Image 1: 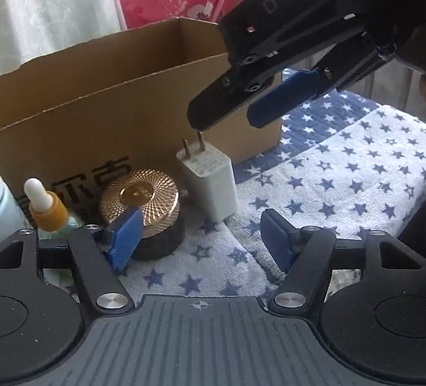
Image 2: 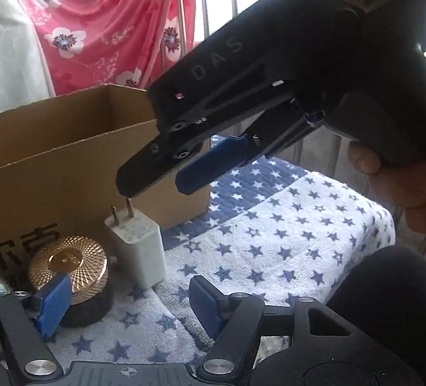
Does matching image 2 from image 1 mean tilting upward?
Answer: yes
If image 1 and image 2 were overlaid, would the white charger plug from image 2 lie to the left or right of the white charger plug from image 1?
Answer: left
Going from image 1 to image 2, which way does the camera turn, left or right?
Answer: right
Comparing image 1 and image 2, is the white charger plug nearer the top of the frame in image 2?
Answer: no
